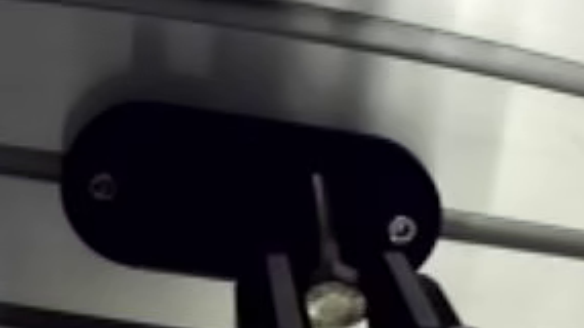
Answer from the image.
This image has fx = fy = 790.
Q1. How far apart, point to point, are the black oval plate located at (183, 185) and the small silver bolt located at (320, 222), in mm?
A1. Just about 38 millimeters.

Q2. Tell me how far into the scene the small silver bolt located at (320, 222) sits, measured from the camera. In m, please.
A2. It's roughly 0.19 meters from the lens.

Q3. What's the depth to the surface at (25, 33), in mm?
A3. Roughly 196 millimeters from the viewpoint.

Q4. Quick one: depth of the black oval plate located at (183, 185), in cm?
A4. The black oval plate located at (183, 185) sits about 20 centimeters away.

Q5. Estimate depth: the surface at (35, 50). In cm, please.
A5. Somewhere near 20 centimeters.

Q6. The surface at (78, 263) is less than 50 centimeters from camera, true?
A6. Yes

